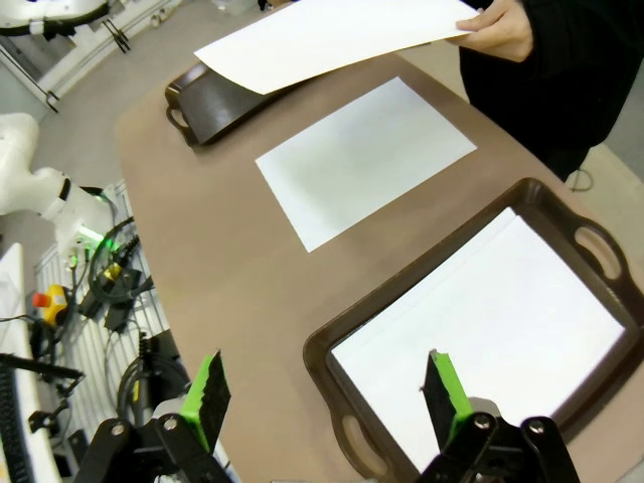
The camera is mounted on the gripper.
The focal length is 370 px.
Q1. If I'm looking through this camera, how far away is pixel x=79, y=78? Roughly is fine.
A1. The depth of pixel x=79, y=78 is 119 inches.

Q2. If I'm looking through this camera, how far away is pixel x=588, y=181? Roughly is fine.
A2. The depth of pixel x=588, y=181 is 46 inches.

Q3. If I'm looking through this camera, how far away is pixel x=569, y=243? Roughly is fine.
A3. The depth of pixel x=569, y=243 is 15 inches.

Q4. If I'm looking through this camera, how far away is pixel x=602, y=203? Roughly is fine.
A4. The depth of pixel x=602, y=203 is 44 inches.

